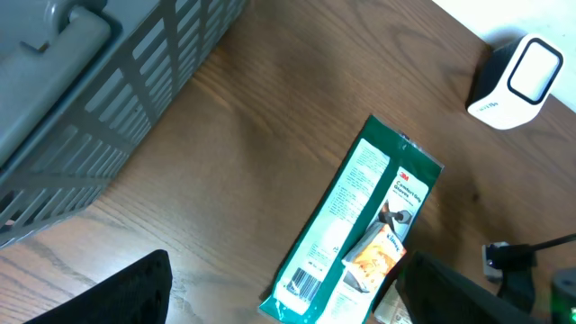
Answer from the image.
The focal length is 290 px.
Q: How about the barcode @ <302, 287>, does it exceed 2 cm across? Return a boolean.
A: True
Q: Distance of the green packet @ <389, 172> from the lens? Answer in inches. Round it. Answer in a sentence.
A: In this image, the depth of the green packet @ <389, 172> is roughly 16 in.
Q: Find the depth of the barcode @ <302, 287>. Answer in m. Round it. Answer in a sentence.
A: From the viewpoint of this photo, the barcode @ <302, 287> is 0.36 m away.
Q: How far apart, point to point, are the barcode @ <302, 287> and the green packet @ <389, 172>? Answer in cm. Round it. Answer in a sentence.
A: The estimated distance from the green packet @ <389, 172> to the barcode @ <302, 287> is 20 cm.
